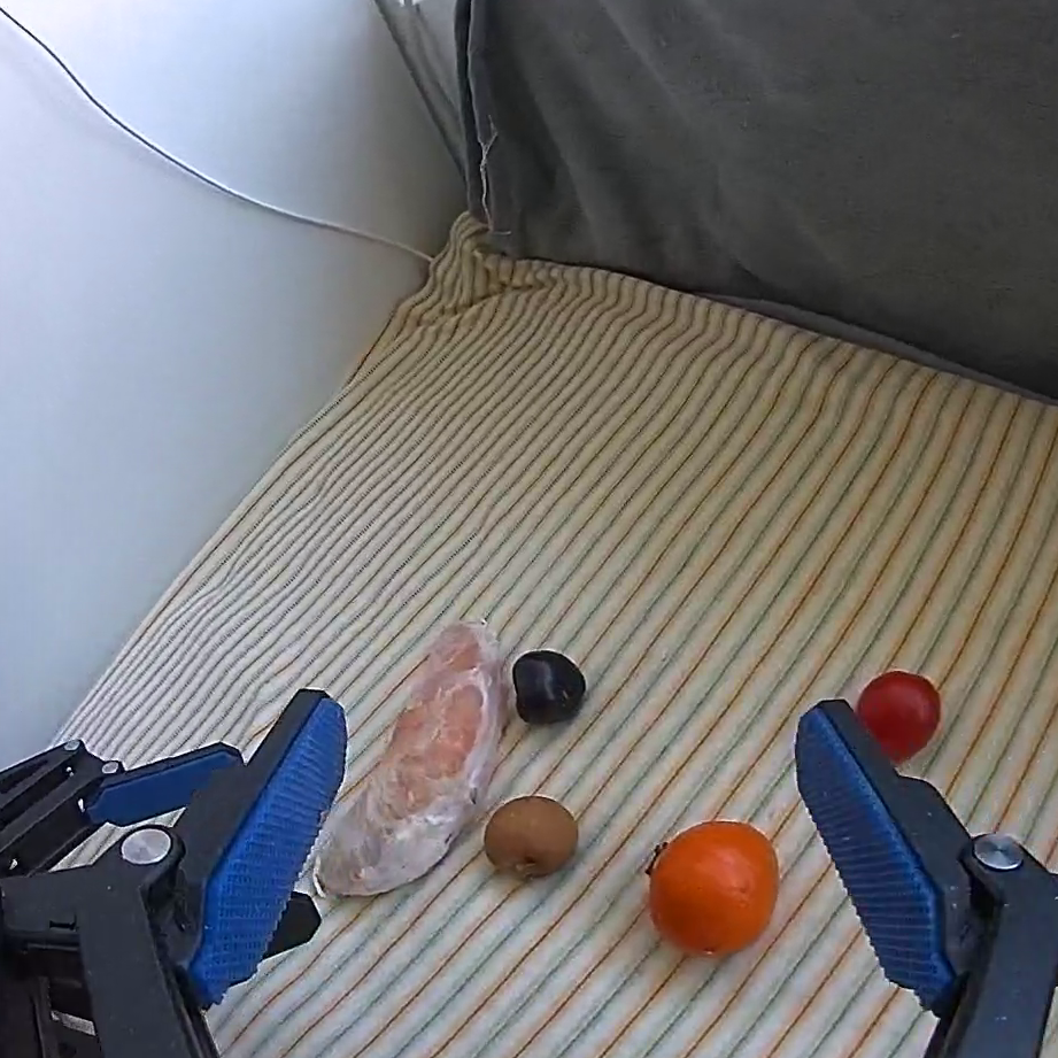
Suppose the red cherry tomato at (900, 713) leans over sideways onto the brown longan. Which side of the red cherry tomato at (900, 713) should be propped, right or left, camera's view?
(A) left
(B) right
(A) left
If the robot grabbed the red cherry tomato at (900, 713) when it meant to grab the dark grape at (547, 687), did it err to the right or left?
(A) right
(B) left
(A) right
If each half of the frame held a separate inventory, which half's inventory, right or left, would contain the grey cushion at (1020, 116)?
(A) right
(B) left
(A) right
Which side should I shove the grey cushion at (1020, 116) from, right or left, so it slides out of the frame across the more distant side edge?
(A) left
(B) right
(B) right
